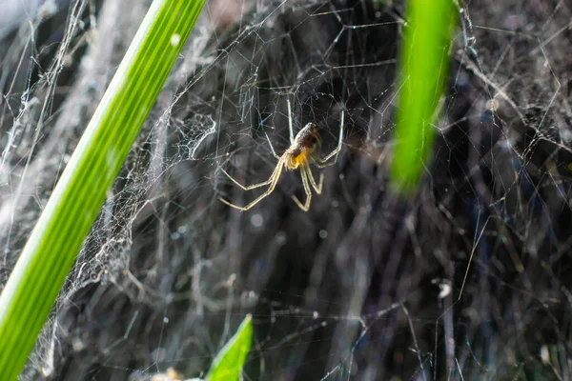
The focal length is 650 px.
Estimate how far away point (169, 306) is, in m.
0.085
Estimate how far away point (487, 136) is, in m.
0.062
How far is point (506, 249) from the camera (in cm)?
7.5
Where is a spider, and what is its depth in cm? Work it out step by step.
Location: (295, 161)
Opposite edges: (237, 209), (342, 125)
Span in pixels = sqrt((342 - 237)^2 + (209 - 125)^2) = 134 px
Real span ≈ 1.4 cm
Distance = focal length * real span / span in pixels = 650 * 1.4 / 134 = 6.8 cm
